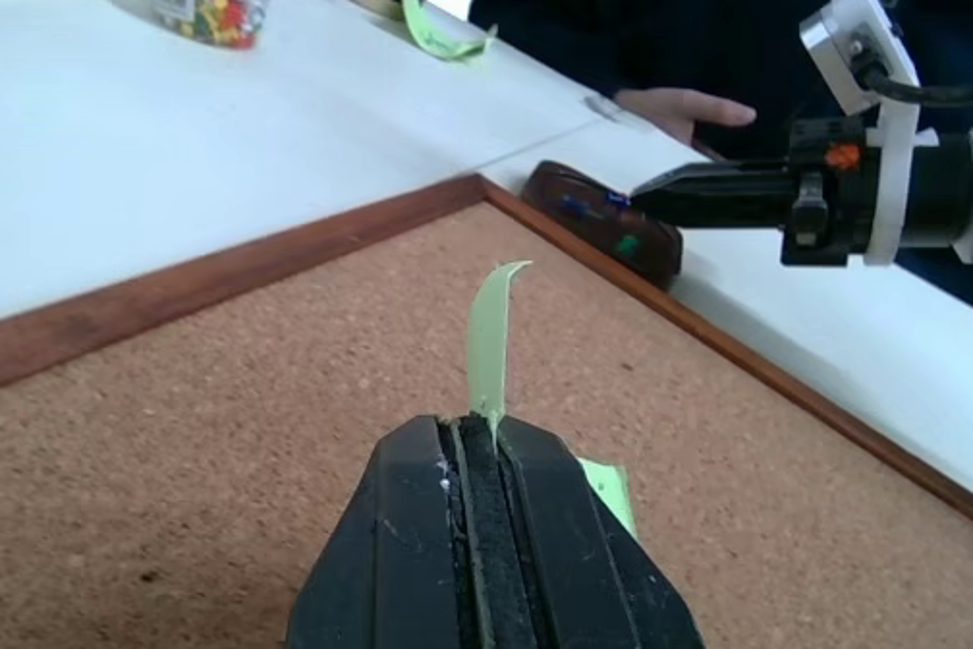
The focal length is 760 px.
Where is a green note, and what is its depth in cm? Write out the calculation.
Position in the image: (431, 39)
Edges: (405, 18), (482, 49)
Apparent span = sqrt((482 - 405)^2 + (49 - 18)^2) = 83 px
True span ≈ 6.4 cm
Distance = focal length * true span / apparent span = 760 * 6.4 / 83 = 58.6 cm
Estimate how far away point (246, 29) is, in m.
0.397
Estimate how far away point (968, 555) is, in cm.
26.3
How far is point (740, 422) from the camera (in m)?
0.275
